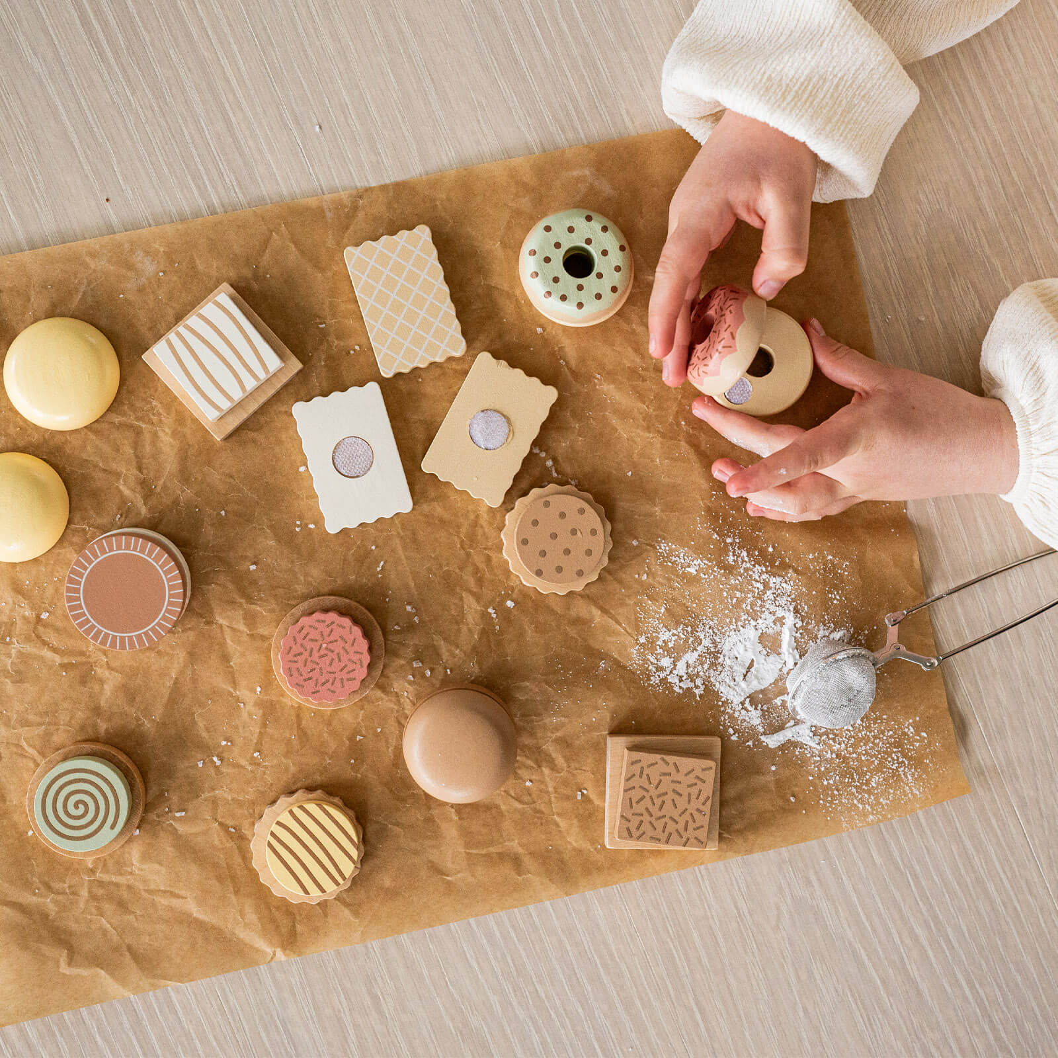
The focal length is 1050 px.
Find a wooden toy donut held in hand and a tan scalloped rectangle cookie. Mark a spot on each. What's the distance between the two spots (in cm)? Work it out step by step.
Wooden toy donut held in hand: at (747, 352), depth ≈ 36.3 cm
Tan scalloped rectangle cookie: at (405, 301), depth ≈ 39.4 cm
Gap across the image ≈ 12.5 cm
Depth gap = 39.4 − 36.3 = 3.1 cm
Straight-line distance = √(gap across the image² + depth gap²) = √(12.5² + 3.1²) = 12.9 cm
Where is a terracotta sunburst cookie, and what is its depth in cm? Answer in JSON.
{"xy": [127, 588], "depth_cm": 38.5}
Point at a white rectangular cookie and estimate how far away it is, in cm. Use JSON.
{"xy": [352, 457], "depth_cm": 39.5}
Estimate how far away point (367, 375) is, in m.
0.40
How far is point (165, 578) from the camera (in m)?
0.39
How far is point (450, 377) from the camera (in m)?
0.40
